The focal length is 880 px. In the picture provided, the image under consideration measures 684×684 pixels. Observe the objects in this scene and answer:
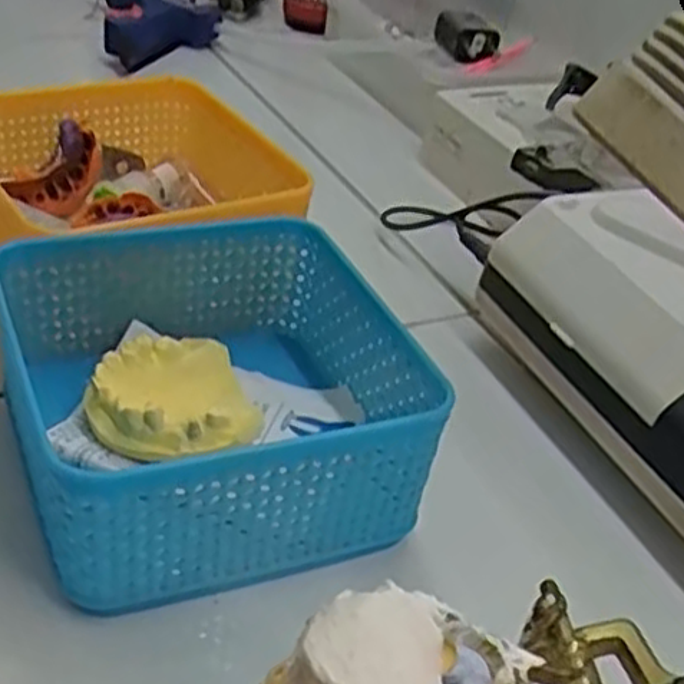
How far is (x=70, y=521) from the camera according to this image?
246 millimetres

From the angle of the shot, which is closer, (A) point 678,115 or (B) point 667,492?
(A) point 678,115

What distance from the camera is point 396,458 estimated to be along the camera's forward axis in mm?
283

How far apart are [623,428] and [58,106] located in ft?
0.98

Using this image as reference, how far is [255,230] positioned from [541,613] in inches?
7.72

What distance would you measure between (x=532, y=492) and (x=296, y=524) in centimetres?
22.4

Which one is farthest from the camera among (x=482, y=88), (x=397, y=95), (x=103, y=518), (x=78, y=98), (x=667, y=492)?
(x=397, y=95)

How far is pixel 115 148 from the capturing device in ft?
1.53

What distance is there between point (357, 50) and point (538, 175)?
0.813 feet

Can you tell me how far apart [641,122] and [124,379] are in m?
0.20

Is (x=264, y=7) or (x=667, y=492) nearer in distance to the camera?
(x=667, y=492)

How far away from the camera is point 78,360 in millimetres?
360

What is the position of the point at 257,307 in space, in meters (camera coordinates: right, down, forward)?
(-0.037, -0.014, 0.384)

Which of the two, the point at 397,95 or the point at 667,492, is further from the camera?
the point at 397,95

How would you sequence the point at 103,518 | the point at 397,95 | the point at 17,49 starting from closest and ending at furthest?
the point at 103,518 → the point at 397,95 → the point at 17,49

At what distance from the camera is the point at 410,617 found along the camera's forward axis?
0.20 m

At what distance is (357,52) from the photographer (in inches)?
25.58

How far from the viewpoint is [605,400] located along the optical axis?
34.1cm

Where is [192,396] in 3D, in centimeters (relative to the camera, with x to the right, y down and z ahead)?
(-6.0, 2.2, 34.8)

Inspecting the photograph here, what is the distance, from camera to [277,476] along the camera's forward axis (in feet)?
0.87

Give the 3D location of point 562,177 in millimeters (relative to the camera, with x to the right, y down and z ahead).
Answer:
(106, -77, 447)

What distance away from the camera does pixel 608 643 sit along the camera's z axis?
22.9cm

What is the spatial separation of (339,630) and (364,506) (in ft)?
0.35
